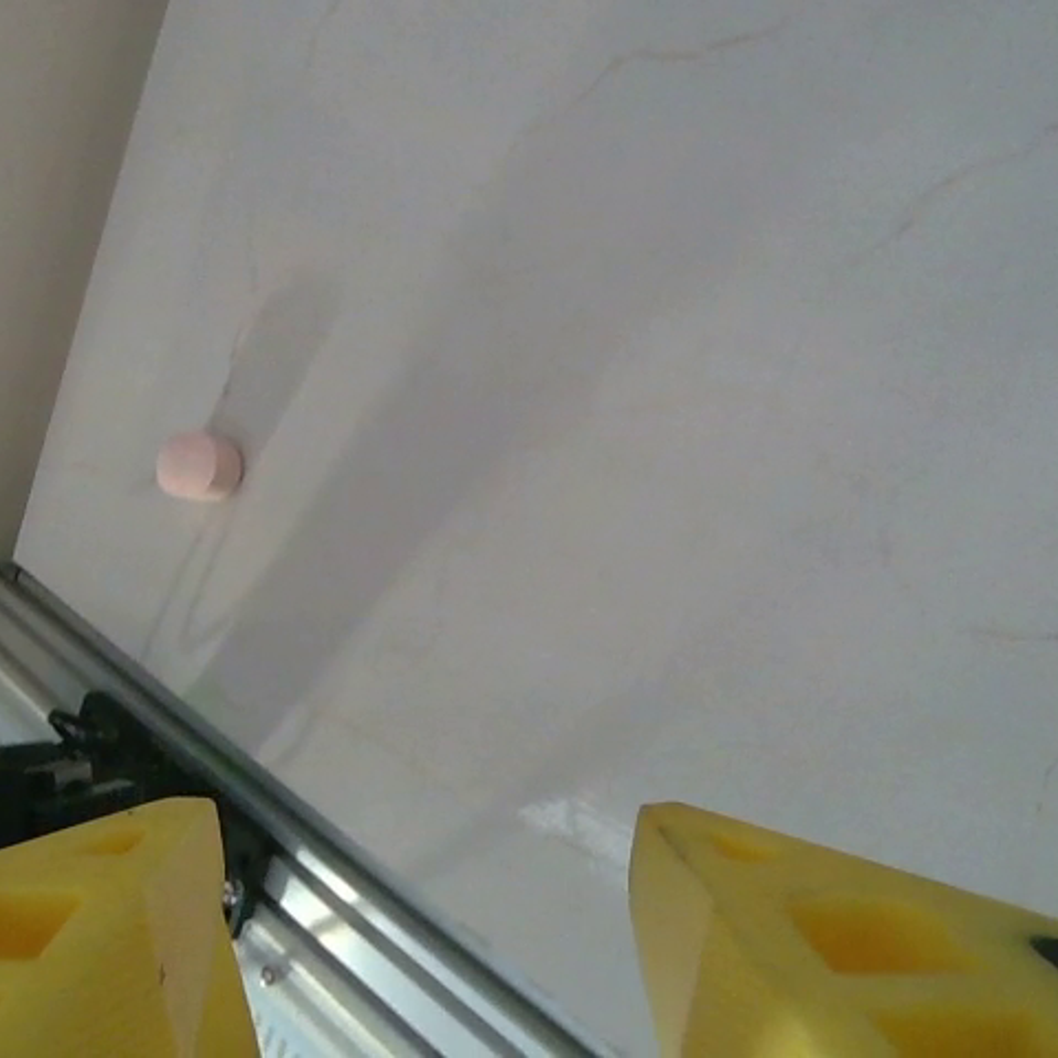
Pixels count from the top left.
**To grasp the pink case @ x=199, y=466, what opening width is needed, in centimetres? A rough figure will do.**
I'd estimate 6 cm.

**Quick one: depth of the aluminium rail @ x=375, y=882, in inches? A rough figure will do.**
Estimated at 18 in.

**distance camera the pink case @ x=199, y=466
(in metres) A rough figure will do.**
That's 0.52 m.

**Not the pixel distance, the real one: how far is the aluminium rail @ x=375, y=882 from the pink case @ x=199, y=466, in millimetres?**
They're about 258 mm apart.

